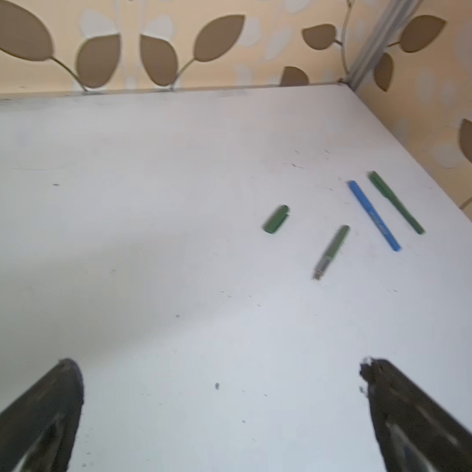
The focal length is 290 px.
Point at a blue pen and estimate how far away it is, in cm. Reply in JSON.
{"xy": [352, 183], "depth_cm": 53.5}
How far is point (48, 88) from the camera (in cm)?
49.3
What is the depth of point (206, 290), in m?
0.360
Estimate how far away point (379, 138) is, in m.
0.663
